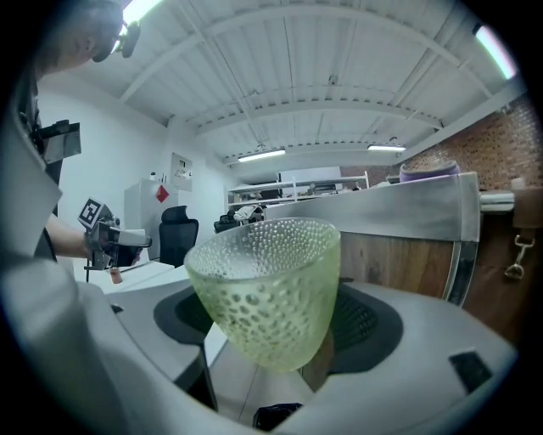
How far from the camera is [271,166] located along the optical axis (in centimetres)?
393.9

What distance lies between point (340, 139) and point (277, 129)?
68.38 inches

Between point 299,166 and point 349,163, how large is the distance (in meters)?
1.574

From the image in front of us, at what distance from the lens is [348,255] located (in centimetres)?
23.3

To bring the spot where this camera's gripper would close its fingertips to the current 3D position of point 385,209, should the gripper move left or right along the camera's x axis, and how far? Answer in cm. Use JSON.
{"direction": "right", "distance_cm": 18.0}

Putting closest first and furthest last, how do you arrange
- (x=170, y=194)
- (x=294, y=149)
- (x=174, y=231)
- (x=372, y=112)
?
(x=174, y=231)
(x=170, y=194)
(x=372, y=112)
(x=294, y=149)

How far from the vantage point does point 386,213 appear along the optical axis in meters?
0.156

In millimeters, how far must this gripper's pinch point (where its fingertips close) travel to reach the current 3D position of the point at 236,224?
2358

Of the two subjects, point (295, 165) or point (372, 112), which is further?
point (295, 165)

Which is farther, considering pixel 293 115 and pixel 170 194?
pixel 293 115

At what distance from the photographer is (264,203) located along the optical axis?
3267mm

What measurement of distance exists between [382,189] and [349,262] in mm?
153

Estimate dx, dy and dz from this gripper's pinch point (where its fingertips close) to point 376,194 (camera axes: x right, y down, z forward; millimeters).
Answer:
(172, -85, 63)

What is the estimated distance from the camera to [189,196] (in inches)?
80.44

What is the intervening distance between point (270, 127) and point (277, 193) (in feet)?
10.241

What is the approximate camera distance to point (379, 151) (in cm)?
306.0

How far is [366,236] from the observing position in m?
0.195

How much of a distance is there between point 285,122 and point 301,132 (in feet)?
1.803

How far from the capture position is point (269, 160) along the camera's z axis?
12.662 feet

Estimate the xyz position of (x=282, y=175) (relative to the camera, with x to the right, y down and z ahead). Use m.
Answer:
(0.338, -1.400, 4.351)

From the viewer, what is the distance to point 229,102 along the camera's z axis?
5.358ft

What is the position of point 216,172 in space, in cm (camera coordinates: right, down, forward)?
(-152.6, -118.6, 323.4)

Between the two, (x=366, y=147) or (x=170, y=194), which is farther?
(x=366, y=147)

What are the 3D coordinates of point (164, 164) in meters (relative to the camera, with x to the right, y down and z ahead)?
(-1.656, -0.779, 1.526)

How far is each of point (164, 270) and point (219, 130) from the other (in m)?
2.529

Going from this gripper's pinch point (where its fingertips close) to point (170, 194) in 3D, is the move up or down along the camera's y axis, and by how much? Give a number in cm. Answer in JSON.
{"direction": "up", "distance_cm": 29.9}

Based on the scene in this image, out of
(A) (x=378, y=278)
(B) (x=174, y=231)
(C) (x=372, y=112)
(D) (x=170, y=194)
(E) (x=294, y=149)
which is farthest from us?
(E) (x=294, y=149)
